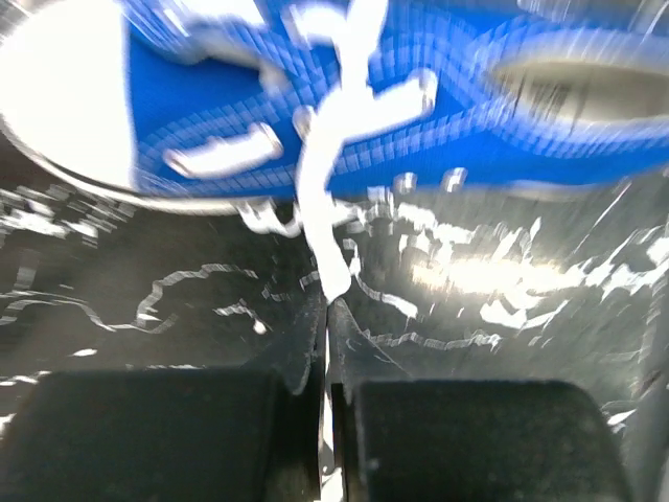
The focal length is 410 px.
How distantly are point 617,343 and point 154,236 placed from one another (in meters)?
0.237

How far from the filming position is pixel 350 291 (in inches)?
7.92

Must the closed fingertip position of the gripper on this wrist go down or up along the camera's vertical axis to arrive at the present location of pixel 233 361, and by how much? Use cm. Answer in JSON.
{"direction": "down", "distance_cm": 3.6}

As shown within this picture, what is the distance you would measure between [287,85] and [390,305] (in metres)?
0.118

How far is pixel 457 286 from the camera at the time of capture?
19.9 cm

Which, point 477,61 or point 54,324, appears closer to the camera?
point 477,61

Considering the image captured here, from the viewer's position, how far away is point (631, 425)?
21.6cm

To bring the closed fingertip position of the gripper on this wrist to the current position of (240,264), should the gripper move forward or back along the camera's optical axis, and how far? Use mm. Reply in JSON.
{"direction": "forward", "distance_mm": 50}

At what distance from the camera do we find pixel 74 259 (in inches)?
7.92

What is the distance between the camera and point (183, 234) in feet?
0.644

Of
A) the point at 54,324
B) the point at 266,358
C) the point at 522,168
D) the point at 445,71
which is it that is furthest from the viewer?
the point at 54,324

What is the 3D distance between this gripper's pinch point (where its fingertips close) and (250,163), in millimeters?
58

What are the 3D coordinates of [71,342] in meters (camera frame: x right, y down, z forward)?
(-0.140, 0.046, 0.213)

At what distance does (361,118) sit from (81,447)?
11.0 centimetres

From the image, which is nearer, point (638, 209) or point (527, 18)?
point (527, 18)

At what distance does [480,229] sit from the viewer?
0.192 m

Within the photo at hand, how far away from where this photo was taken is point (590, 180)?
14.9 cm

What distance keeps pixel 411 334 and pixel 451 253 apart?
45 mm

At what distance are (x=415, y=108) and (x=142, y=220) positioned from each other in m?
0.141

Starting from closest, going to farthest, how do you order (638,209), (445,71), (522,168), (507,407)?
(507,407)
(445,71)
(522,168)
(638,209)

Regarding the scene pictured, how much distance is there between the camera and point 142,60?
13.7cm

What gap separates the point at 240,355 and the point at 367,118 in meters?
0.142

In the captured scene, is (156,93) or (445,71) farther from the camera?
(156,93)

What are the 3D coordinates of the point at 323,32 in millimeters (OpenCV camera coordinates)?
(-4, -65, 118)

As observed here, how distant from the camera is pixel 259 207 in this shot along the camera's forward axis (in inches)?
7.55

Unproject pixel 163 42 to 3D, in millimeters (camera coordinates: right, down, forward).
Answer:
(-57, -70, 133)

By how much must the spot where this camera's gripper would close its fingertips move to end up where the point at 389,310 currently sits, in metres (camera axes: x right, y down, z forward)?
(0.028, 0.008, 0.054)
